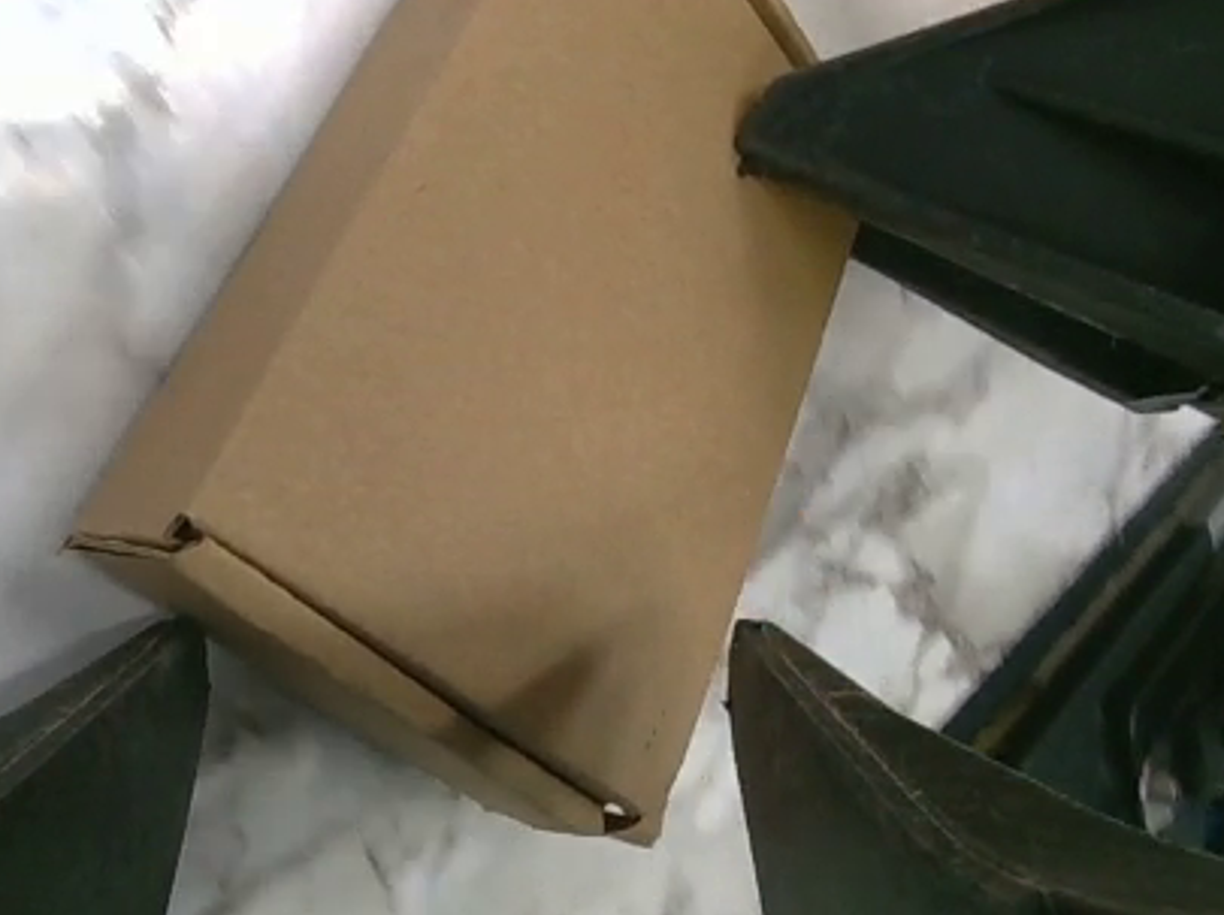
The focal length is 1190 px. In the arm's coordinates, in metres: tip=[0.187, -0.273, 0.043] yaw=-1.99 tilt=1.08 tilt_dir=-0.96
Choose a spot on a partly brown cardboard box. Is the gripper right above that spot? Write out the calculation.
Partly brown cardboard box: at (457, 457)
Going straight down, the gripper lands at: (464, 649)
Gap right in the image ≈ -0.002 m
Gap up in the image ≈ 0.024 m
Image right, in the arm's axes = (cos(yaw), sin(yaw)) = (cos(-1.99), sin(-1.99)) = (-0.407, -0.913)
Image up, in the arm's axes = (-sin(yaw), cos(yaw)) = (0.913, -0.407)
Move = gap right · image right + gap up · image up = -0.002 · (-0.407, -0.913) + 0.024 · (0.913, -0.407) = (0.023, -0.008) m
Target = tip + move = (0.187, -0.273) + (0.023, -0.008) = (0.210, -0.281) m
Distance to move = √(0.023² + (-0.008)²) = 0.024 m
Lined up (within 0.02 m)? 0.024 ≥ 0.02, so no
